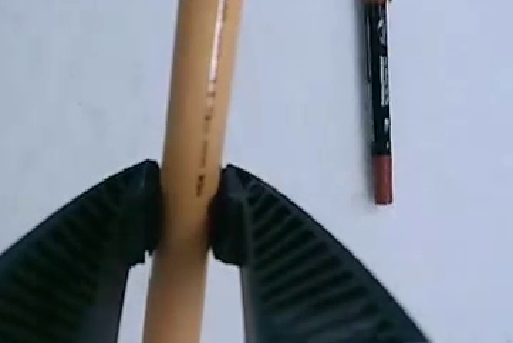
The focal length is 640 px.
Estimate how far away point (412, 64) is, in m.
0.350
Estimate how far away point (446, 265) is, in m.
0.347
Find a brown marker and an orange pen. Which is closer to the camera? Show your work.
Brown marker: pixel (378, 66), depth ≈ 34.2 cm
Orange pen: pixel (198, 53), depth ≈ 12.6 cm
Comparison: 12.6 < 34.2
Answer: orange pen
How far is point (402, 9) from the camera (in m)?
0.349
